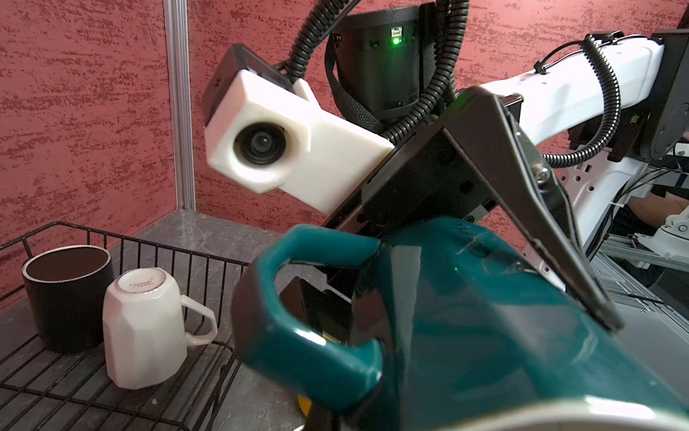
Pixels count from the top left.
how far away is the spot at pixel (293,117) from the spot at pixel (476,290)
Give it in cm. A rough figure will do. 8 cm
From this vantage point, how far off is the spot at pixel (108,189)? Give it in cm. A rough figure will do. 60 cm
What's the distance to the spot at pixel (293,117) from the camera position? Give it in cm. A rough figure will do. 11 cm
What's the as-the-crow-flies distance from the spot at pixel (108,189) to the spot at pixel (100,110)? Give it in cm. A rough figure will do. 14 cm
